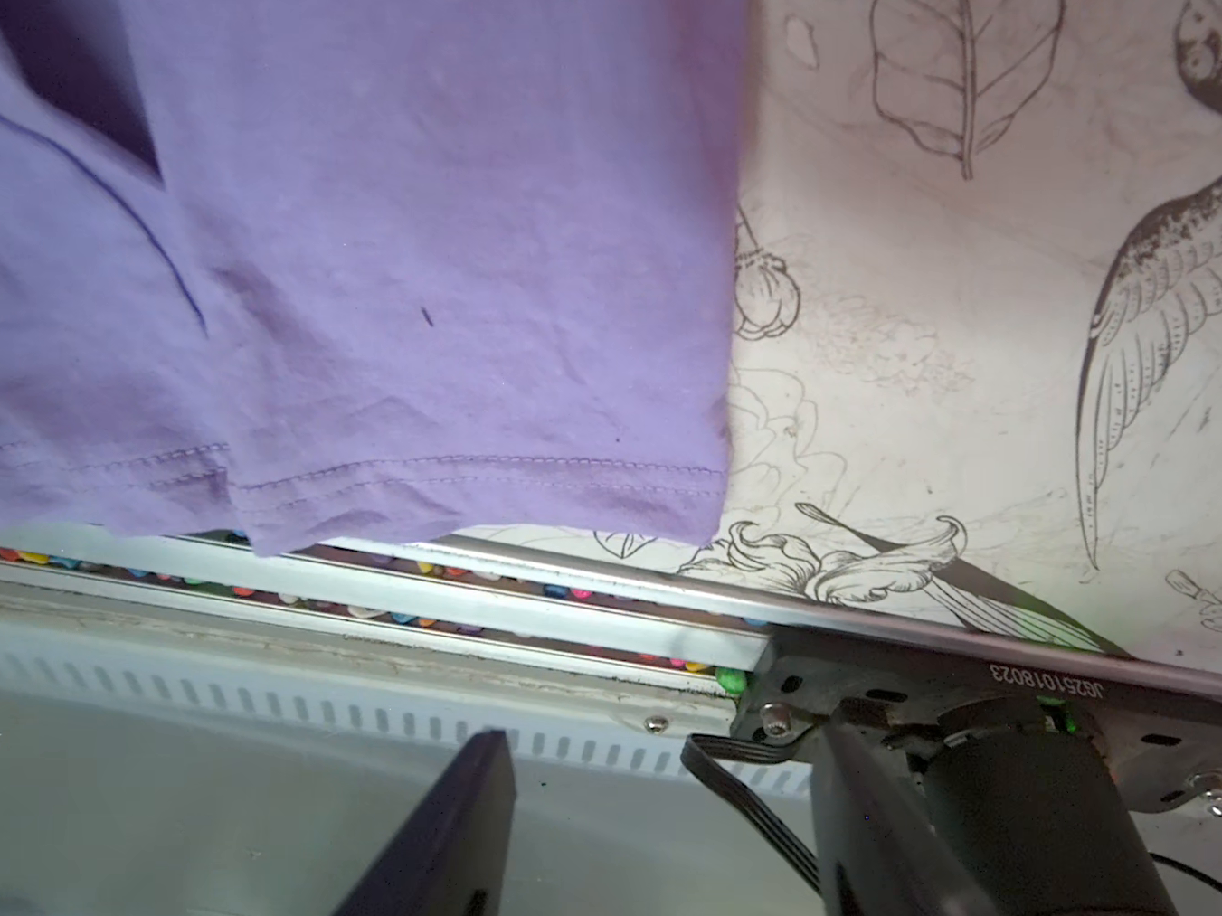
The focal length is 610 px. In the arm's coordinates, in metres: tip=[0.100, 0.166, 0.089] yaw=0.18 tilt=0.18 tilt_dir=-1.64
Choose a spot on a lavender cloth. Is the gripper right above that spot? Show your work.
Lavender cloth: pixel (383, 321)
Spot straight below the gripper: (680, 434)
Gap right in the picture: about -0.075 m
Gap up in the picture: about 0.026 m
Picture right, in the arm's axes = (cos(yaw), sin(yaw)) = (cos(0.18), sin(0.18)) = (0.984, 0.179)
Picture up, in the arm's axes = (-sin(yaw), cos(yaw)) = (-0.179, 0.984)
Move = gap right * picture right + gap up * picture up = -0.075 * (0.984, 0.179) + 0.026 * (-0.179, 0.984) = (-0.078, 0.012) m
New position = tip + move = (0.100, 0.166) + (-0.078, 0.012) = (0.022, 0.178) m
Length of the move = sqrt((-0.078)^2 + 0.012^2) = 0.079 m
Lined up (within 0.02 m)? 0.079 >= 0.02, so no
